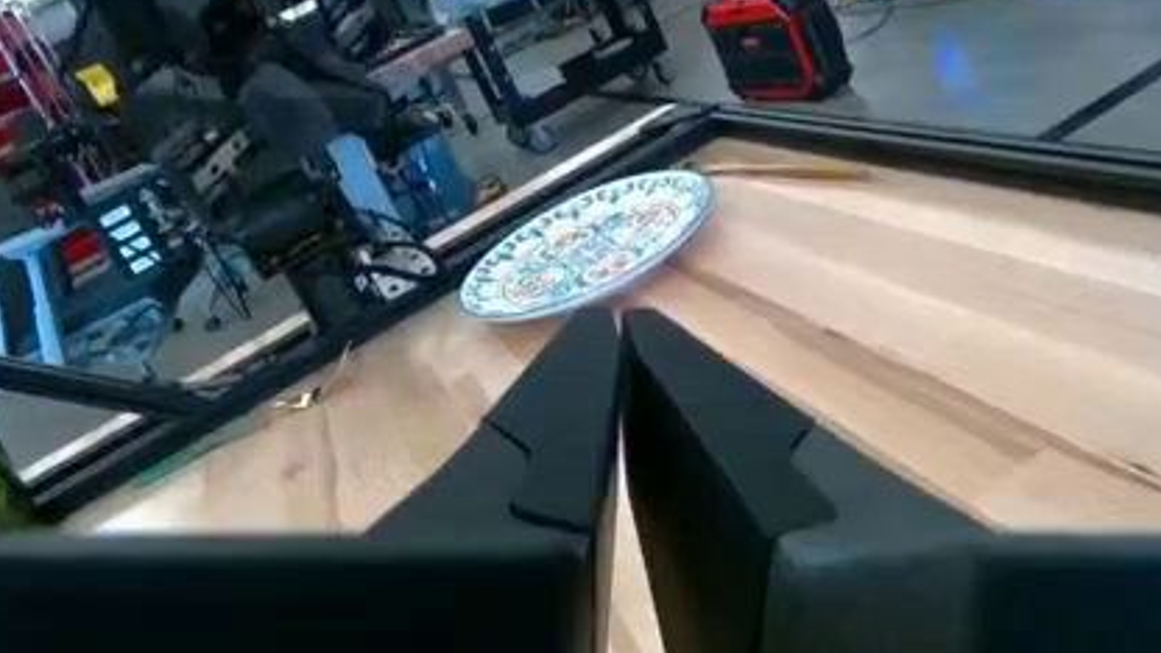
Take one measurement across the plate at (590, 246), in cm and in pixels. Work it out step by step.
Actual span ≈ 19.8 cm
Opposite edges: (465, 309), (709, 187)
Span in the image = sqrt((709 - 465)^2 + (309 - 187)^2) = 273 px
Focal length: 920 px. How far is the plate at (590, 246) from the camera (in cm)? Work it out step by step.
Depth = focal length * actual span / span in the image = 920 * 19.8 / 273 = 66.7 cm
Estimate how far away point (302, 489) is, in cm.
55.8
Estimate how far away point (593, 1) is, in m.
3.878
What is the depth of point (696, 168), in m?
0.757
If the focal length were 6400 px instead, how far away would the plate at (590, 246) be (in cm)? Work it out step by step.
Depth = focal length * actual span / span in the image = 6400 * 19.8 / 273 = 464.2 cm
